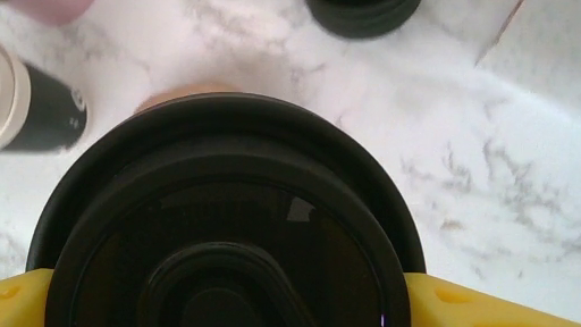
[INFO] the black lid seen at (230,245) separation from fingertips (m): 0.02
